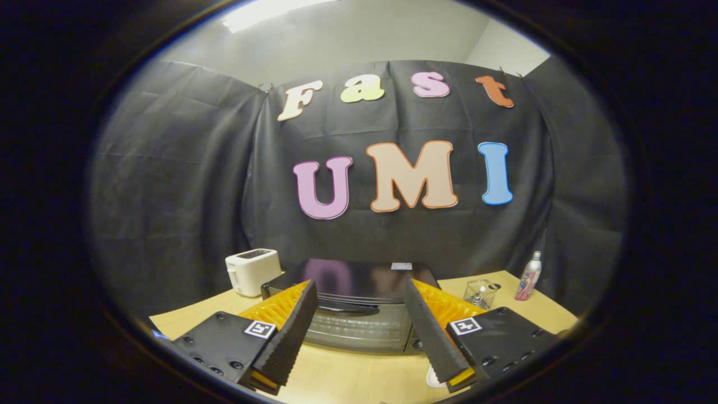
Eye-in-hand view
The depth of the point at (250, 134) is 0.885 metres.
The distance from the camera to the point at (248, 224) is 0.877 metres.
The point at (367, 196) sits 0.755 metres from the camera.
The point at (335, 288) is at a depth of 0.312 metres.
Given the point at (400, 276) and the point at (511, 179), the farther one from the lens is the point at (511, 179).
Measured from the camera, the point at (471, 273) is 0.664 metres away.
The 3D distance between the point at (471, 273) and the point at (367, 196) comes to 0.610 metres.
